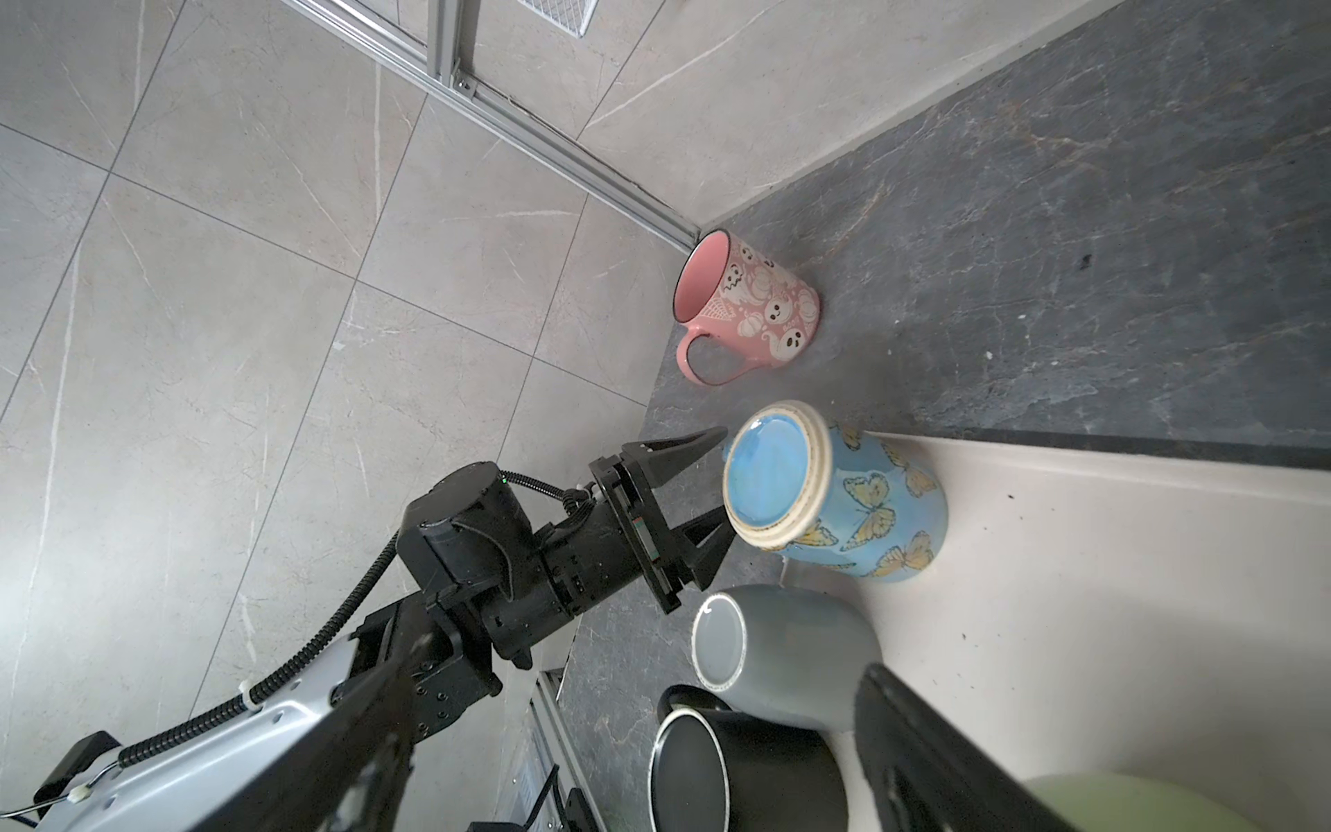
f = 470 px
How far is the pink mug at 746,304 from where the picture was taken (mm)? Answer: 410 mm.
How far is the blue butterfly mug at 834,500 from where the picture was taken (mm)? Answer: 254 mm.
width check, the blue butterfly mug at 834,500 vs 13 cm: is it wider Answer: No.
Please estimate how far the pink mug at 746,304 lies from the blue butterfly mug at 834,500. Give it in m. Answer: 0.21 m.
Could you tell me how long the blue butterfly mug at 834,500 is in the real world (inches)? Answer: 5 in.
